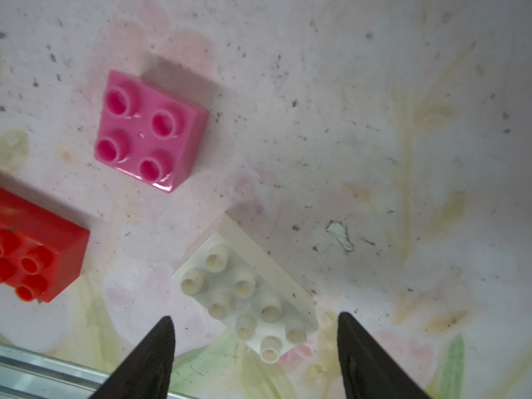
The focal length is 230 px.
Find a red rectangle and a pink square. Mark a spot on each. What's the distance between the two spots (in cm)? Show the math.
Red rectangle: at (0, 240), depth ≈ 9.9 cm
Pink square: at (149, 130), depth ≈ 8.3 cm
Gap in the image plane ≈ 8.1 cm
Depth gap = 9.9 - 8.3 = 1.6 cm
Distance = √(gap in the image plane² + depth gap²) = √(8.1² + 1.6²) = 8.3 cm
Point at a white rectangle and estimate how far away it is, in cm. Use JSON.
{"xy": [247, 298], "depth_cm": 10.1}
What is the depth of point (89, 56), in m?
0.095
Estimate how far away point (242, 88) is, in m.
0.095
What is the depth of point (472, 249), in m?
0.108
